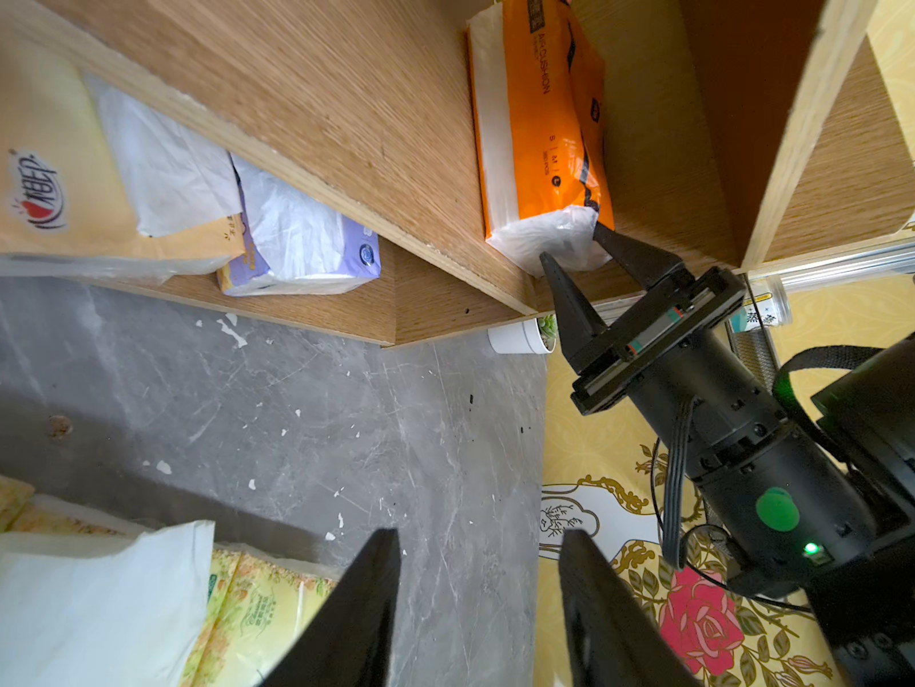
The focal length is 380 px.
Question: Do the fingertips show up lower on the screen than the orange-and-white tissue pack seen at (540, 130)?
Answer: Yes.

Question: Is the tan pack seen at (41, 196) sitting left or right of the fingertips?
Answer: Left, judging by the image.

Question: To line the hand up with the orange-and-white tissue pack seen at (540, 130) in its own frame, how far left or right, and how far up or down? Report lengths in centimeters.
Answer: The sideways and vertical offset from the gripper's axis to the orange-and-white tissue pack seen at (540, 130) is 4.0 centimeters to the right and 8.6 centimeters up.

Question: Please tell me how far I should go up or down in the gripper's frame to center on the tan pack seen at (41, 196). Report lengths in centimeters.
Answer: The gripper's vertical error to the tan pack seen at (41, 196), expressed in its own frame, is 6.6 centimeters up.

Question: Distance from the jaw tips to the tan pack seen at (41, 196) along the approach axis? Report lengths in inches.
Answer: Around 3.6 inches to go.

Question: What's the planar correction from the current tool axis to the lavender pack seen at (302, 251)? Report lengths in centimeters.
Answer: To center the lavender pack seen at (302, 251) on the tool axis, the gripper moves 9.7 centimeters to the left and 2.9 centimeters up.

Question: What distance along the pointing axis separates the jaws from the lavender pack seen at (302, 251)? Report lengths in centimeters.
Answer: About 15.1 centimeters, forward only.

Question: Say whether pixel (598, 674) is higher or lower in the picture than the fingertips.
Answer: Pixel (598, 674) is lower in the picture.

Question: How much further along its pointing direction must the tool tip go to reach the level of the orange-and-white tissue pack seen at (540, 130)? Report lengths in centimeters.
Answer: The orange-and-white tissue pack seen at (540, 130) is 19.5 centimeters ahead.

